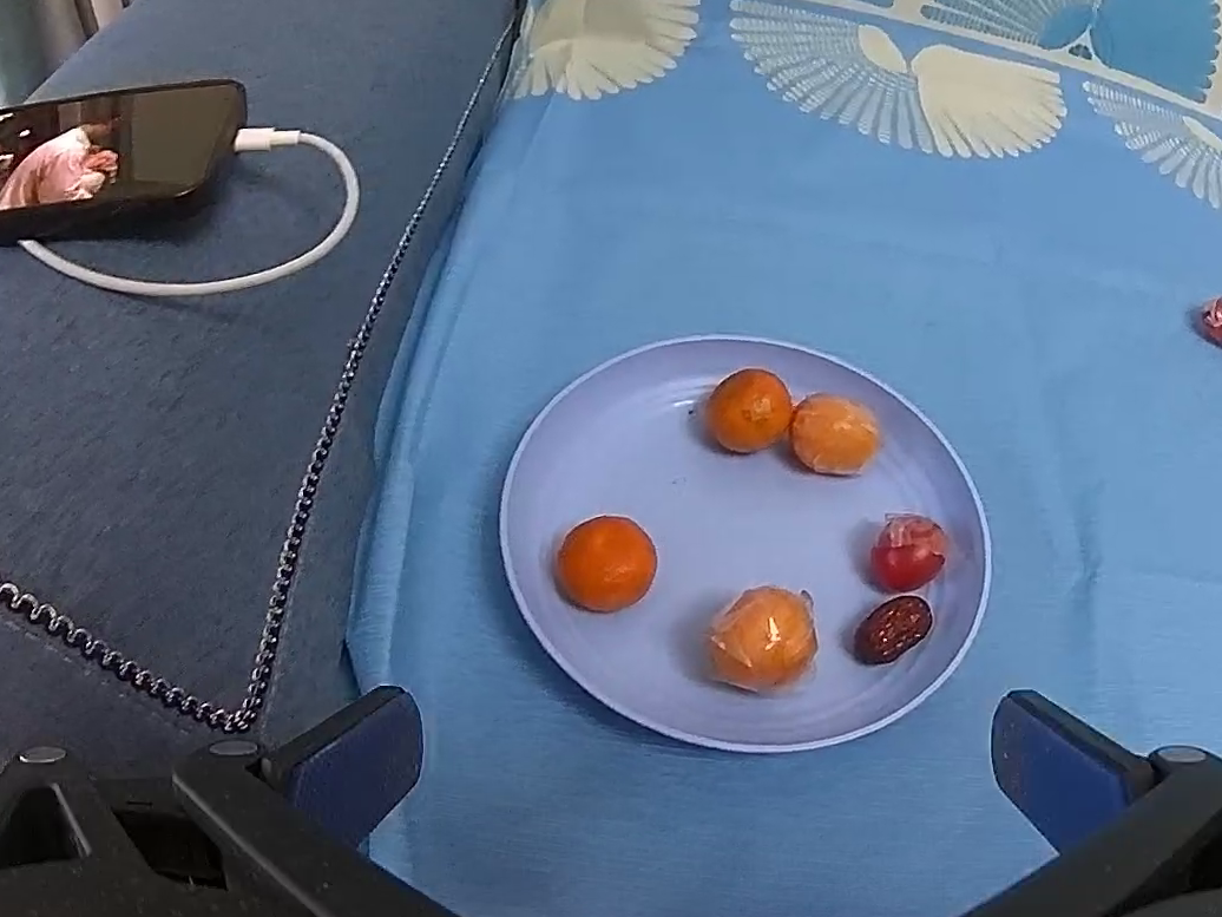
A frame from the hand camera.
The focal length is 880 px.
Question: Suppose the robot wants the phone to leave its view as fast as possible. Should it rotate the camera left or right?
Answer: right

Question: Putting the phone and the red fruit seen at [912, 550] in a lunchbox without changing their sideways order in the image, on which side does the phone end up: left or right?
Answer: left

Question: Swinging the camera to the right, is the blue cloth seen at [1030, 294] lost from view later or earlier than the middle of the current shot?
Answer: later

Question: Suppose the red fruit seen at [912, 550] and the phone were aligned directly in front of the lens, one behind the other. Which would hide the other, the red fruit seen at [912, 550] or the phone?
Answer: the phone

